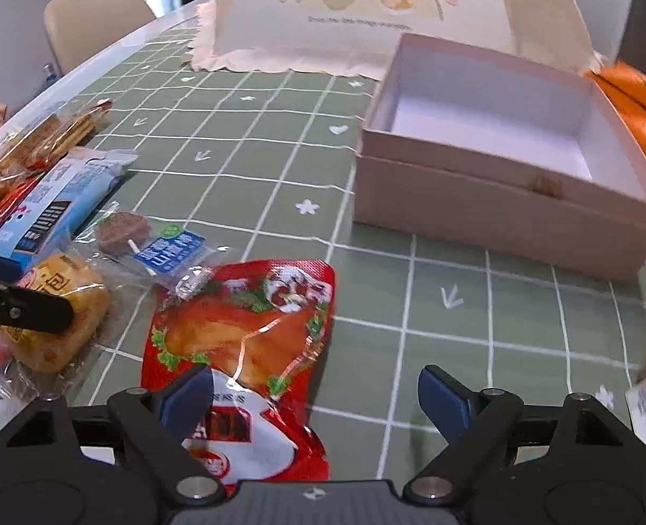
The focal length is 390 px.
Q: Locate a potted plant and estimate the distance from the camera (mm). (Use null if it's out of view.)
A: null
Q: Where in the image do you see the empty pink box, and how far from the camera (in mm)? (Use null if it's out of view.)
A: (507, 194), 198 millimeters
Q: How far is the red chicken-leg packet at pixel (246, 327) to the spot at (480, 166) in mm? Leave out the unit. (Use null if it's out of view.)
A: 143
